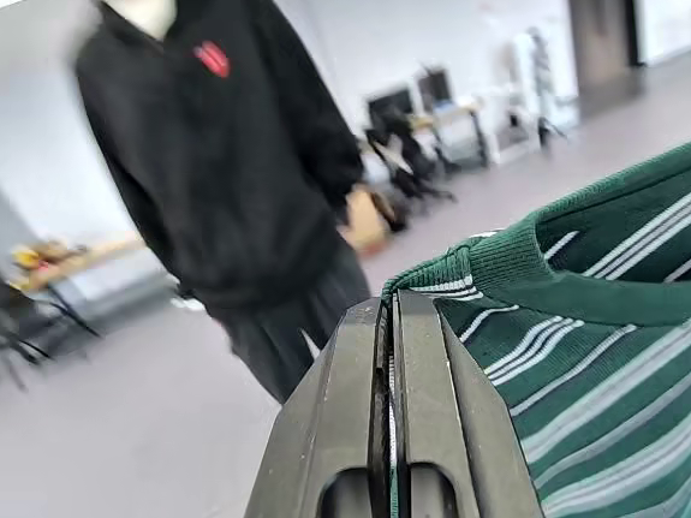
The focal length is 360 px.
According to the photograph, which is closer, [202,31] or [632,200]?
[632,200]

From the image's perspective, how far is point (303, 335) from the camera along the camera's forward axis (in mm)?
813

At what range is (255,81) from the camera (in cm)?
64.6

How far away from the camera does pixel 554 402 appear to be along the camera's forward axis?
0.457 feet

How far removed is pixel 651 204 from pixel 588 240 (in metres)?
0.021

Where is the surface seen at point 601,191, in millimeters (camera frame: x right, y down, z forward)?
(75, -20, 106)

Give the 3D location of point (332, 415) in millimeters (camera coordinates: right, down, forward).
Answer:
(-2, 27, 60)

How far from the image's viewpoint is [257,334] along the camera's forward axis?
0.794 metres

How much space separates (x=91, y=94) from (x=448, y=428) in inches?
30.96

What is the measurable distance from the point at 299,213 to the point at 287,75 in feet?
0.778

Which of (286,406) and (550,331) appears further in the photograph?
(550,331)

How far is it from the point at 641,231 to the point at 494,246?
51 mm

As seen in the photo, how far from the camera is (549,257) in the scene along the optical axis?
11.2 cm

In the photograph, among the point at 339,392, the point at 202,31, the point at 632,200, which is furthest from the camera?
the point at 202,31

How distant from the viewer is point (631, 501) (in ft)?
0.545

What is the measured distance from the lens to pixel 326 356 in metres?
0.073

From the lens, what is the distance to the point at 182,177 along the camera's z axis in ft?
2.166

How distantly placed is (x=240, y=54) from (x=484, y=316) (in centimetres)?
66.6

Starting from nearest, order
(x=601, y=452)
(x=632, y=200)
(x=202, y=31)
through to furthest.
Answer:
(x=632, y=200) → (x=601, y=452) → (x=202, y=31)

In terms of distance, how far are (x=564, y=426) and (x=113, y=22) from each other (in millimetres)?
787

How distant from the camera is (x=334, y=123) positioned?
721 millimetres

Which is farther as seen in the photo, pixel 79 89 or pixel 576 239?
pixel 79 89

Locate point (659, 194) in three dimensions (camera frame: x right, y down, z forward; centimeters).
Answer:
(9.4, -1.9, 10.7)
